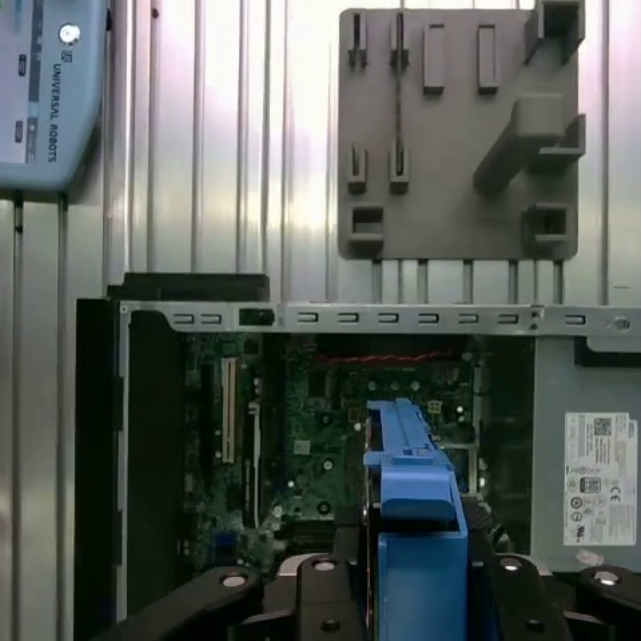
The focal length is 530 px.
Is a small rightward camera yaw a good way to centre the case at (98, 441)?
No

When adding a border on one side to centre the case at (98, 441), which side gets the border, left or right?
Left

